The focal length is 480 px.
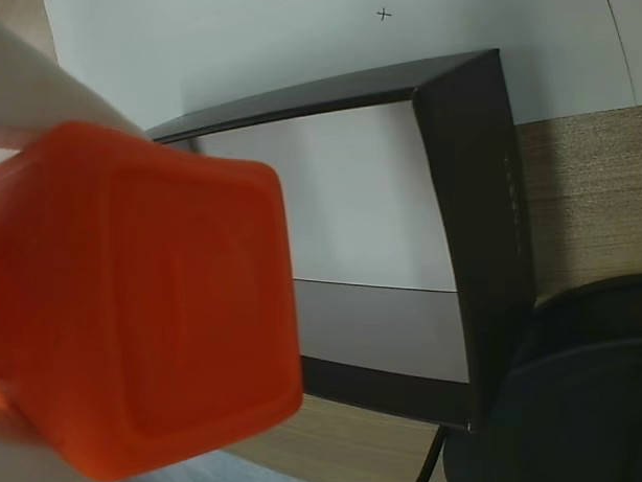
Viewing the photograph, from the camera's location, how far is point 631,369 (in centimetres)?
12.4

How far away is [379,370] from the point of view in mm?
165

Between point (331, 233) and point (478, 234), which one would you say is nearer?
point (478, 234)

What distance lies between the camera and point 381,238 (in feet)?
0.613

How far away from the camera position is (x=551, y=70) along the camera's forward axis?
12.1cm

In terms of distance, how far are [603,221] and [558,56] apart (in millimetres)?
55

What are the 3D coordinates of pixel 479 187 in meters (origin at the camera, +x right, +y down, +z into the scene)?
(0.039, -0.013, 0.112)

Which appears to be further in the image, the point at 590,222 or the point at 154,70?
the point at 154,70

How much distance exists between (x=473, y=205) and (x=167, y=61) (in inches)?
6.62

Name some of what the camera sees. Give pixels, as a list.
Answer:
- small bright orange-red cube (133, 305)

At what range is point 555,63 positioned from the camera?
11.9 cm

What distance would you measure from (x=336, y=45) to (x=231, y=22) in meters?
0.051

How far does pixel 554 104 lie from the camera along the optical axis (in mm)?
125

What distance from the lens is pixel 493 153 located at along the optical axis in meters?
0.120

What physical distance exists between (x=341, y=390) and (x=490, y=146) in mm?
99

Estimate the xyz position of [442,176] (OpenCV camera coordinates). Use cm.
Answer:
(2.5, -1.3, 9.5)

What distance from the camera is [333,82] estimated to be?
0.143 metres

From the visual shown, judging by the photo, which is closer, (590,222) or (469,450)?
(590,222)
